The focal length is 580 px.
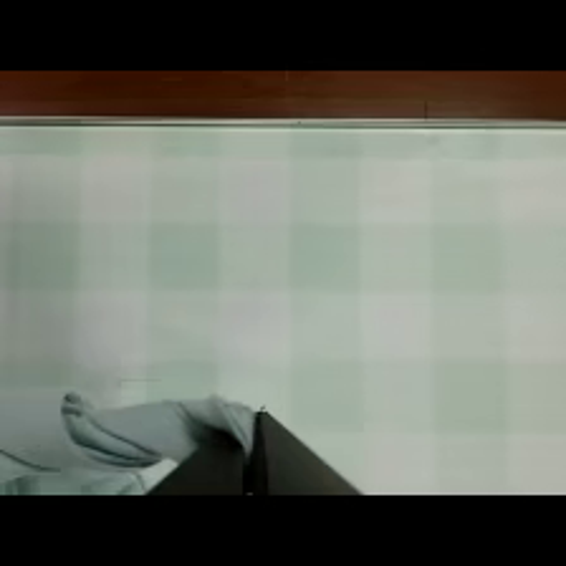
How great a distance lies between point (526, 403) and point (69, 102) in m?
0.30

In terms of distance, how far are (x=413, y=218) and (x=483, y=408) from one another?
0.360ft

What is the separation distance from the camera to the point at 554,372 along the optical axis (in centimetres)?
31.4

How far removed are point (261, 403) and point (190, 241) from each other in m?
0.10

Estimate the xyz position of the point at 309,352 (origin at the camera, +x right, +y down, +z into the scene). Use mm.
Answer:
(35, 20, 313)

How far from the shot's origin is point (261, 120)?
330 millimetres

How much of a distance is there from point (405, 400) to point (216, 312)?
11.3 cm

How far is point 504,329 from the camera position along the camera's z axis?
315 mm

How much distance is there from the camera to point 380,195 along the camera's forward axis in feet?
1.05

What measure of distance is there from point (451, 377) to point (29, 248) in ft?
0.79

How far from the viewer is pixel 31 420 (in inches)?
11.98

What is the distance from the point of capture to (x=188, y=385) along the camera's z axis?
0.31m

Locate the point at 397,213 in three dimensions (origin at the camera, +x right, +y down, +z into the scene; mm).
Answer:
(84, -56, 320)

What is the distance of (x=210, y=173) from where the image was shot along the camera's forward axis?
1.049 ft

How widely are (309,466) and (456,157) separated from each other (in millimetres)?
237

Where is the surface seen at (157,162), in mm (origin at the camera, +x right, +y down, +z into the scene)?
(-48, -84, 319)

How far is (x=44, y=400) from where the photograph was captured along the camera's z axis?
30.8cm

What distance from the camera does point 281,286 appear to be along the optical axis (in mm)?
316
